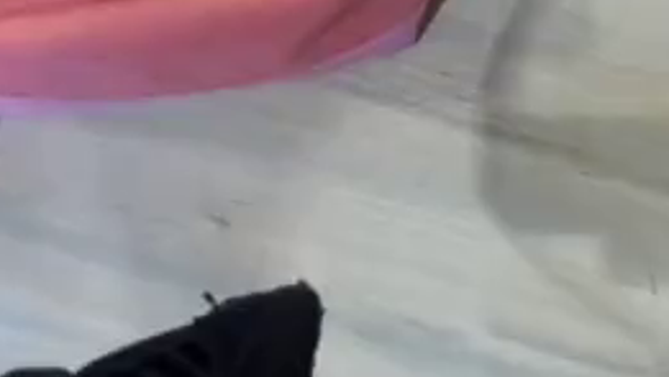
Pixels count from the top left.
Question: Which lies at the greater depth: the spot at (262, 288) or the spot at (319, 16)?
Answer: It would be the spot at (262, 288).

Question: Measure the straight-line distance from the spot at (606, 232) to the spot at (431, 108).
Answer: Around 9.5 centimetres.

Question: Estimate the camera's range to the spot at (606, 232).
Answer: Maybe 40.5 centimetres.

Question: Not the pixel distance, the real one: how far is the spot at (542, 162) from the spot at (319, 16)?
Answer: 13.0 centimetres

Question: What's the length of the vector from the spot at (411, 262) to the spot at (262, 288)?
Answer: About 7.3 centimetres, straight-line.

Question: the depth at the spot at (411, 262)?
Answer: I'd estimate 43.5 centimetres.

